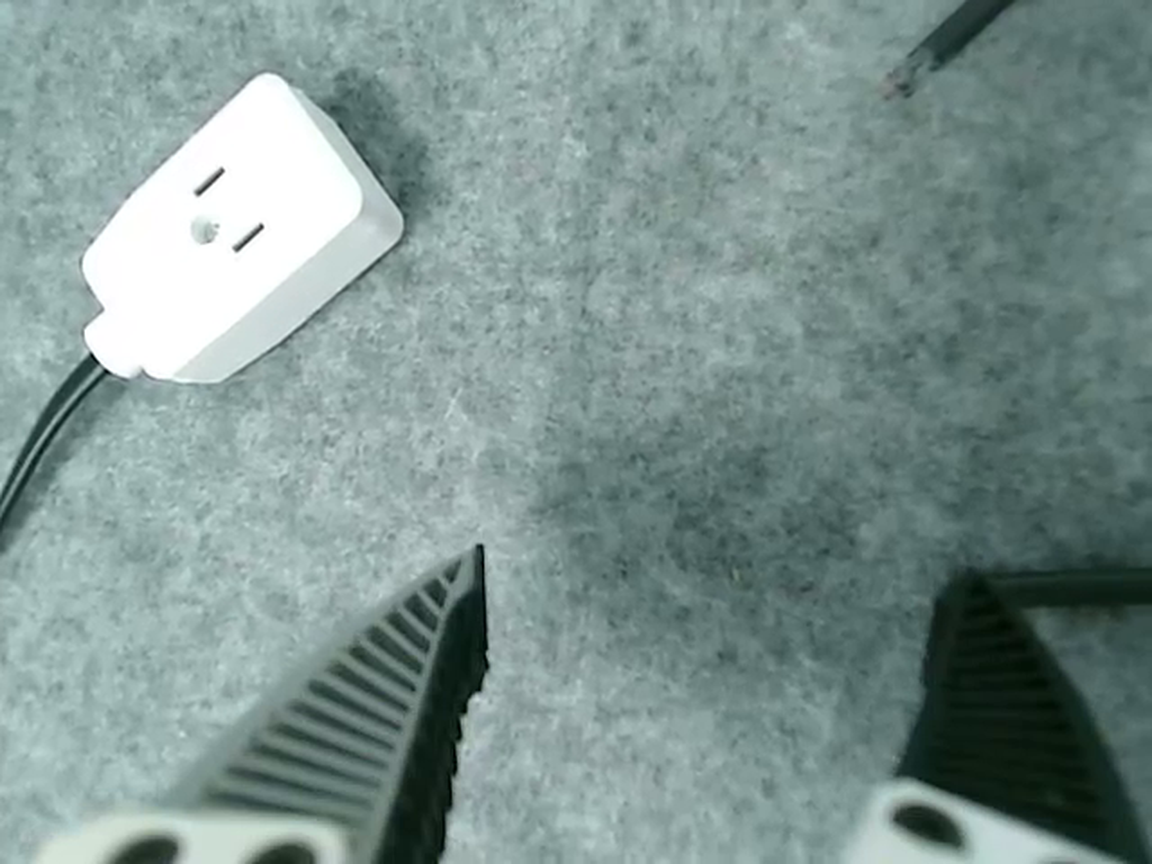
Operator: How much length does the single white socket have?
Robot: 4.8 cm or so.
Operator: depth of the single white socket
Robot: Roughly 10.8 cm from the viewpoint.
